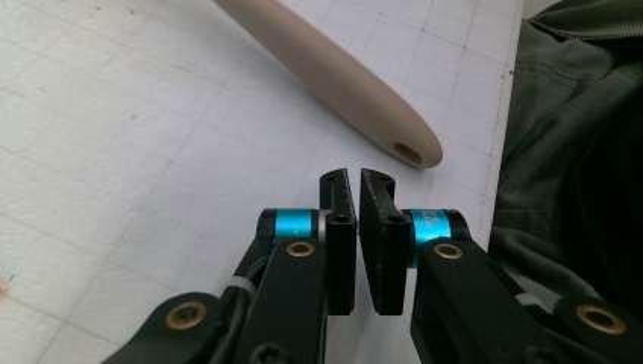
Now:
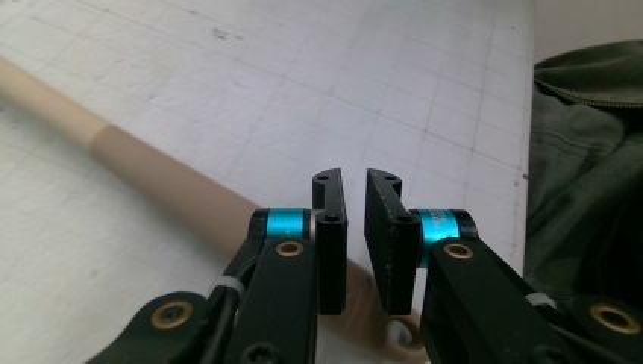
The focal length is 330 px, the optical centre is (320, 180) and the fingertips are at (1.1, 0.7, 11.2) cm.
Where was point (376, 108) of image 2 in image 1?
[379, 9]
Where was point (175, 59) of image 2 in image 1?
out of view
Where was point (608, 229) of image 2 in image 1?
[588, 145]
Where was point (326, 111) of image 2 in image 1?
[333, 9]
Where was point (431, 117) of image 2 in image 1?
[429, 19]
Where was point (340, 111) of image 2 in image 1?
[346, 9]
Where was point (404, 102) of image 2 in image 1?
[404, 6]
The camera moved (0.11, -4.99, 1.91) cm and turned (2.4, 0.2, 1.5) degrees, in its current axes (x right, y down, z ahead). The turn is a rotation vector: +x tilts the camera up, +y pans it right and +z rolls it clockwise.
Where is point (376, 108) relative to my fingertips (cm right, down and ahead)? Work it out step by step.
In image 1: (379, 9)
Lens distortion: small
Corrected for the turn = (379, 9) rotated by (-2.4, -0.2, -1.5) degrees = (372, 25)
Parallax in y = 25 - 108 = -83 px
Pixels from centre = 25 - 180 = -155 px
Depth = (focal length * move down - pixels from centre * move ahead) / parallax = (330 * (-4.99) - (-155) * 1.91) / (-83) = (-1646.7 - (-296.05)) / (-83) = -1350.65 / (-83) = 16.3 cm
Right of the camera = (x - centre x) * depth / focal length = (376 - 320) * 16.3 / 330 = 2.8 cm
Down from the camera = (y - centre y) * depth / focal length = (108 - 180) * 16.3 / 330 = -3.6 cm
From the fingertips = (right, down, depth) - fingertips = (2.8, -3.6, 16.3) - (1.1, 0.7, 11.2) = (1.7, -4.3, 5.1) cm
If I closed now, would that point be between the fingertips? no
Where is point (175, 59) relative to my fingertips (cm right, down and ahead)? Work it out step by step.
In image 1: out of view, so can't triangulate
Depth by eye ≈ 15.6 cm
Right of the camera = (x - centre x) * depth / focal length = (175 - 320) * 15.6 / 330 = -6.9 cm
Down from the camera = (y - centre y) * depth / focal length = (59 - 180) * 15.6 / 330 = -5.7 cm
From the fingertips = (right, down, depth) - fingertips = (-6.9, -5.7, 15.6) - (1.1, 0.7, 11.2) = (-8.0, -6.4, 4.4) cm
If I closed now, would that point be between the fingertips? no
